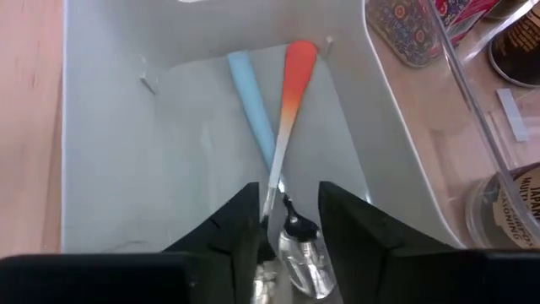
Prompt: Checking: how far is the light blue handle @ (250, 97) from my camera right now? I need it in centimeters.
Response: ~18.2 cm.

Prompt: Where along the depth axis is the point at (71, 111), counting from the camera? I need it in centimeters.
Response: ~10.6 cm.

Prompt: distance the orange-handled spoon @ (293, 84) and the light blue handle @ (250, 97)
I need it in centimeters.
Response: ~3.0 cm.

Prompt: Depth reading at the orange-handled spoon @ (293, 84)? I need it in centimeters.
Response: ~18.6 cm.

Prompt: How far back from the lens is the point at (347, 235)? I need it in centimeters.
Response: ~8.4 cm.

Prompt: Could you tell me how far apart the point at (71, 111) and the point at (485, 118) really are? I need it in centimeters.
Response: ~23.3 cm.

